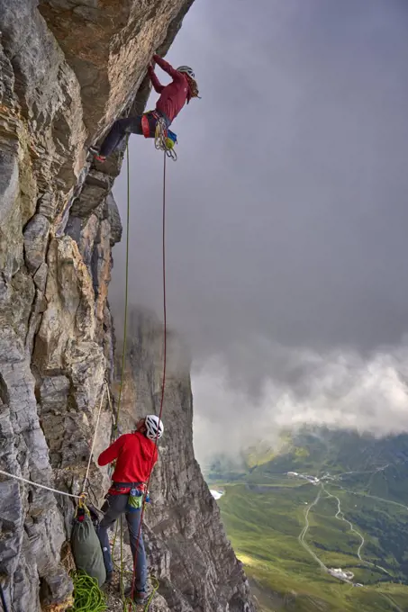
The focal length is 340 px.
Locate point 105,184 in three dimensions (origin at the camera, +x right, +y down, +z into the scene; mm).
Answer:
(-3819, -4748, 13281)

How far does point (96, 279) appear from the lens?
1992 cm

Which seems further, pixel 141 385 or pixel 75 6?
pixel 141 385

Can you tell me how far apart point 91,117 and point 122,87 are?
119 centimetres

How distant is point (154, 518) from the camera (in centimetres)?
3631

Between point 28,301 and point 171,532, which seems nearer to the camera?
point 28,301

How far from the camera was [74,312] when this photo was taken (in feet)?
37.0

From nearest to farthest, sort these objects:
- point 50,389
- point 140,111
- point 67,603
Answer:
point 67,603, point 50,389, point 140,111

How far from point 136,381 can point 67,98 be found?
4427 centimetres

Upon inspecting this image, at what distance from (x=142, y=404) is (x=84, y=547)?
41530 millimetres

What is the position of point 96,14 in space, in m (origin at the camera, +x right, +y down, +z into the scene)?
(-1.92, -5.21, 6.11)

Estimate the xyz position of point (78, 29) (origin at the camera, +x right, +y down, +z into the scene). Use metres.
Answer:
(-2.33, -5.15, 6.35)

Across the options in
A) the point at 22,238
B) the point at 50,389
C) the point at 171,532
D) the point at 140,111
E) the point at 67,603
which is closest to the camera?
the point at 67,603

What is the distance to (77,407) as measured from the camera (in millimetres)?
10289

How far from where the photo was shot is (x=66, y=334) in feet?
35.4

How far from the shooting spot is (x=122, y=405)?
39250 millimetres

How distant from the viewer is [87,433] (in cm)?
1013

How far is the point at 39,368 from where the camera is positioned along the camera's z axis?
973 centimetres

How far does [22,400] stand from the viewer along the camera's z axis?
20.3 feet

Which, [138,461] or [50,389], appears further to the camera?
[50,389]

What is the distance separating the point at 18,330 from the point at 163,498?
38.9 meters

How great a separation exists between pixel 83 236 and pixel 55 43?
11.4m

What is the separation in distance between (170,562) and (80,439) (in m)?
28.4
